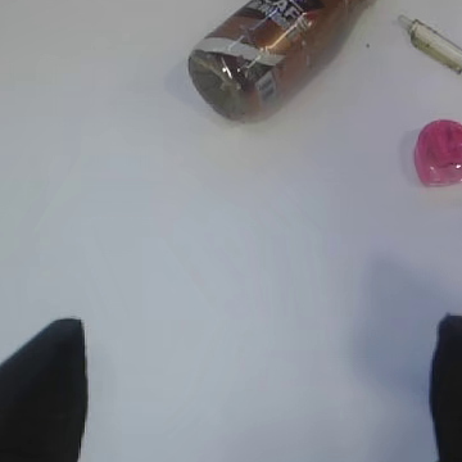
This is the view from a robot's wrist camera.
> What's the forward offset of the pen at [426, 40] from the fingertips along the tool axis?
35.0 cm
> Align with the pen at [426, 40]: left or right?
right
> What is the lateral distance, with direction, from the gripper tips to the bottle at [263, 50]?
0.6 cm right
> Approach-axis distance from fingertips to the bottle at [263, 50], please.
29.4 cm
